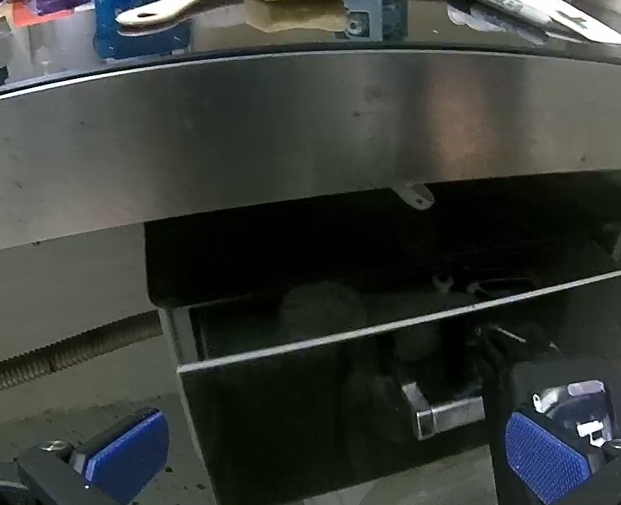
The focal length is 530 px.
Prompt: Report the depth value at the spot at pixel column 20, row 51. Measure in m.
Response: Around 0.225 m

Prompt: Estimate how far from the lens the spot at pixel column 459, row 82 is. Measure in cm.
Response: Around 22.9 cm

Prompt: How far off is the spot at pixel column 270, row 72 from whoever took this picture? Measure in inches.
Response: Around 8.0 in

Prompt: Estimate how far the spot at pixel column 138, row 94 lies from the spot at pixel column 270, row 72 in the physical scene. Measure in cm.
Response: Around 5.2 cm

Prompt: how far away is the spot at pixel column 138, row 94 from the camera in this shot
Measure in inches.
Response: Around 7.6 in

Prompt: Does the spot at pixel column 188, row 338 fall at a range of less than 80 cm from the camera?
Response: Yes

